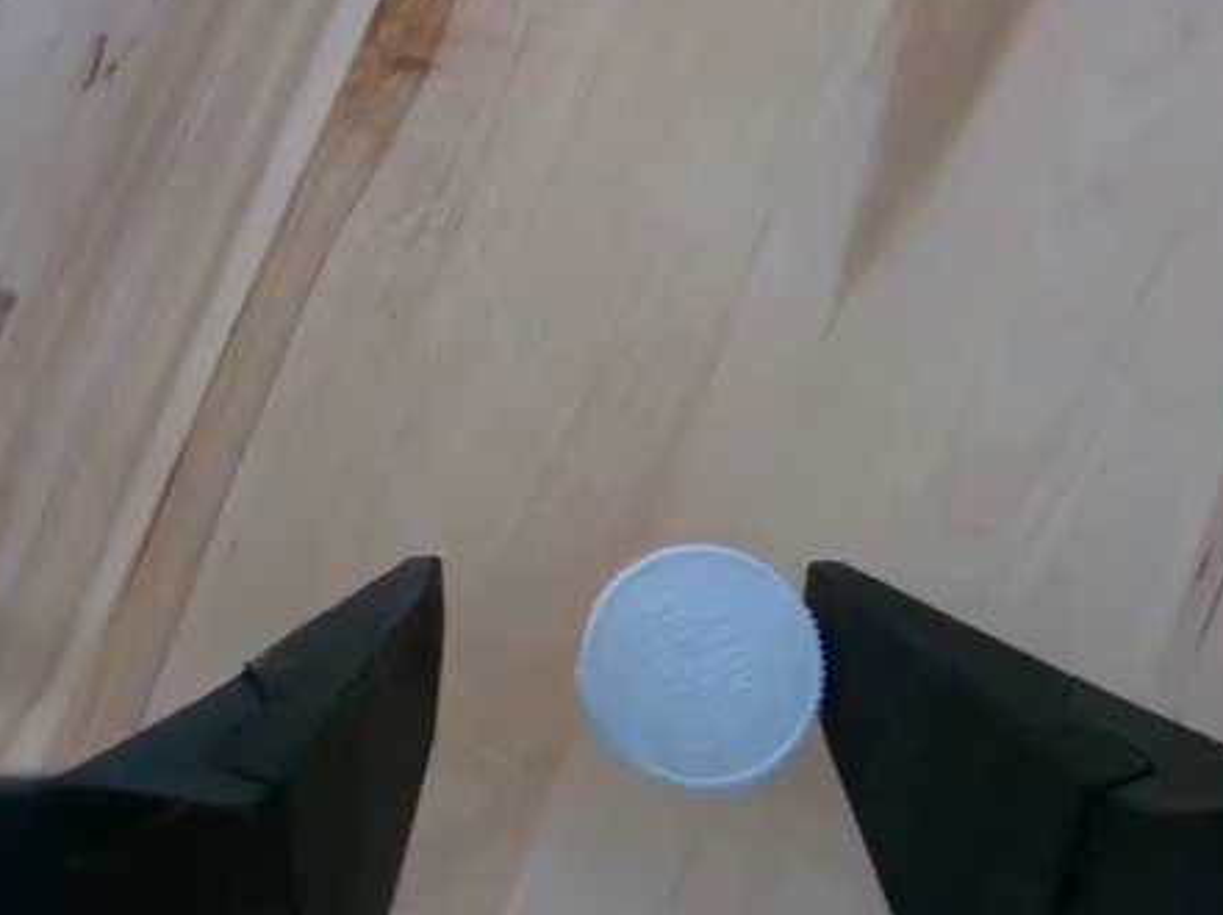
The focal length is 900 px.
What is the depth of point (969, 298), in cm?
16.7
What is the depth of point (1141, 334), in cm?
16.4
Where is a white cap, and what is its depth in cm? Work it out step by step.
Location: (703, 647)
Opposite edges: (578, 666), (822, 666)
Apparent span = 822 - 578 = 244 px
Real span ≈ 2.5 cm
Depth = focal length * real span / apparent span = 900 * 2.5 / 244 = 9.2 cm
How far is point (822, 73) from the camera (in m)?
0.174
